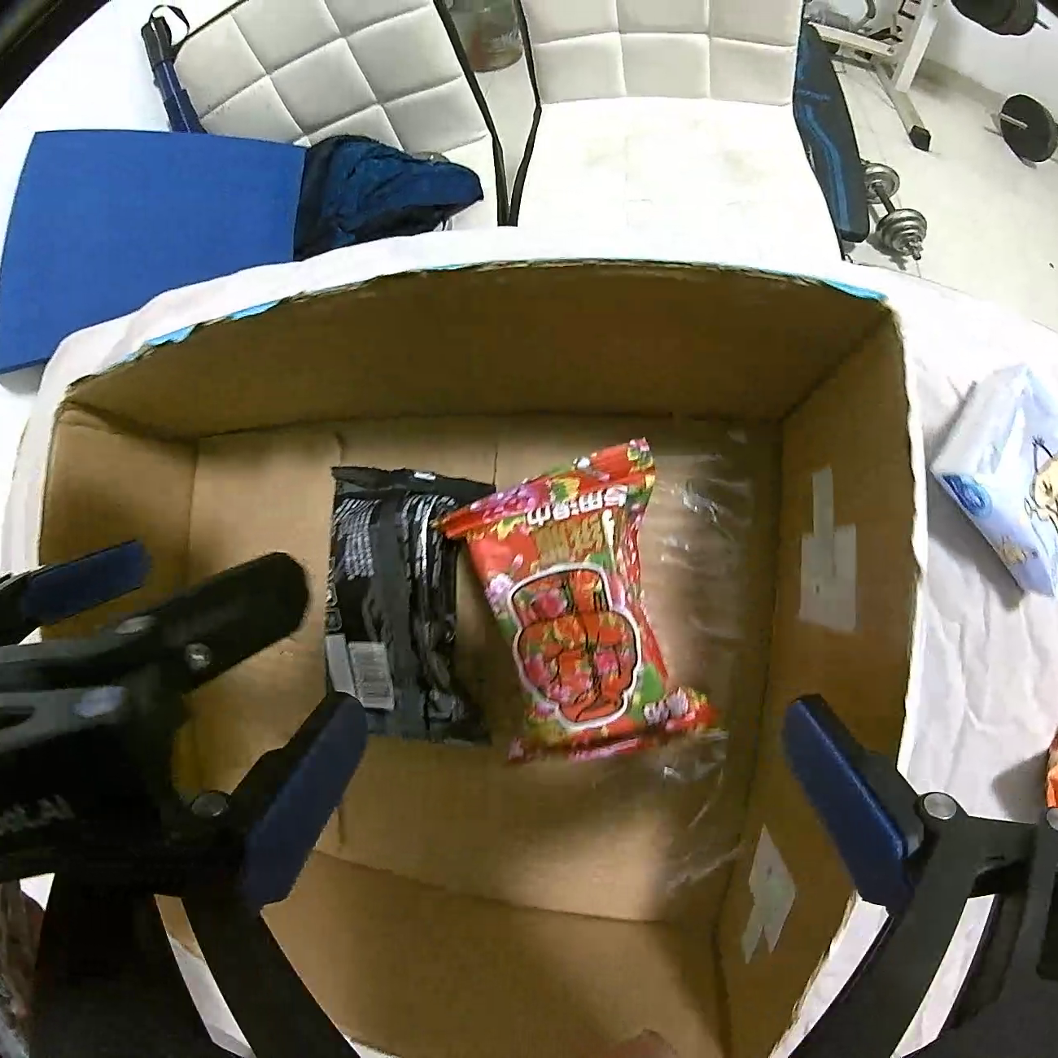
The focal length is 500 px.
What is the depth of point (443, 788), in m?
0.20
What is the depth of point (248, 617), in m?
0.08
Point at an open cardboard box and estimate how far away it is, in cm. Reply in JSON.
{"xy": [845, 455], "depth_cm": 12.3}
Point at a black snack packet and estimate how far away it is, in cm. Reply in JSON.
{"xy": [397, 602], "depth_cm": 19.2}
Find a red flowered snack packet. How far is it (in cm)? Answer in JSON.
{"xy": [576, 602], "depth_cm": 16.6}
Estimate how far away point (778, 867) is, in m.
0.13
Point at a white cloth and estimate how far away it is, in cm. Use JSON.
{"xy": [983, 651], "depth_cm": 17.5}
